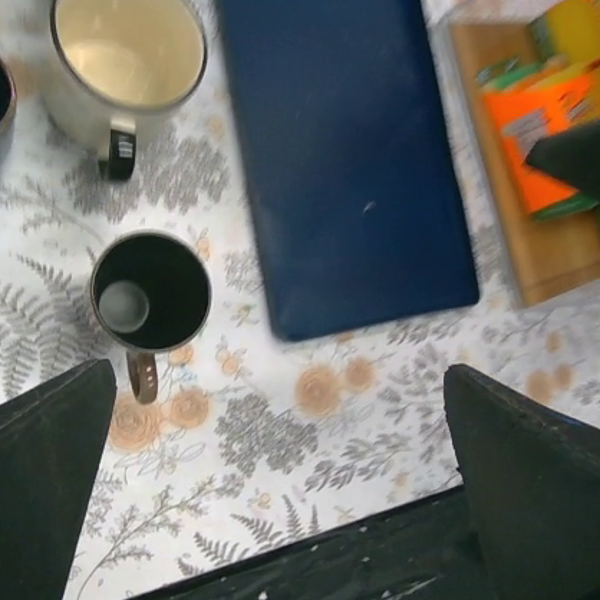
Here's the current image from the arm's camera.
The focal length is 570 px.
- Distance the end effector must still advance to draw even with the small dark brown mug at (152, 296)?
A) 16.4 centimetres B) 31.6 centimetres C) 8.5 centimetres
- A
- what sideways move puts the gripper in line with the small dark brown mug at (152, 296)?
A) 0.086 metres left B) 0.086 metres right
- A
